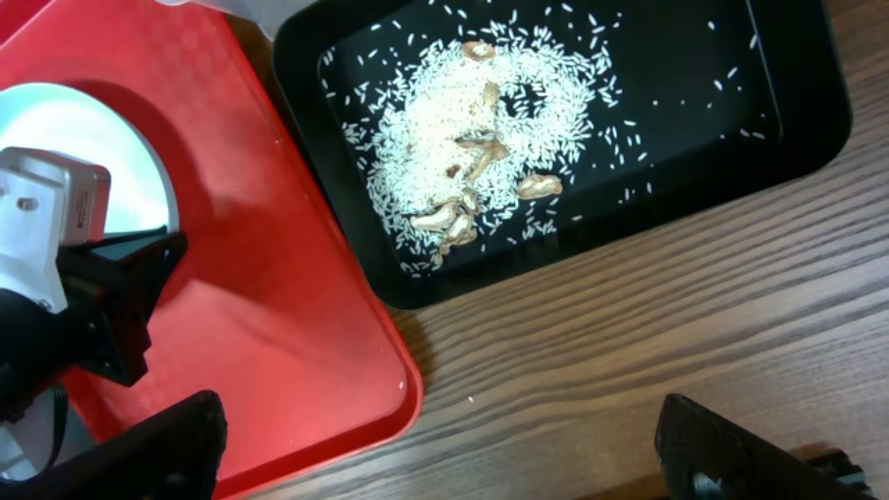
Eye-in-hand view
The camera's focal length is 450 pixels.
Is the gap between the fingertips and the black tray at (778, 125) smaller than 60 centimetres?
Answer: Yes.
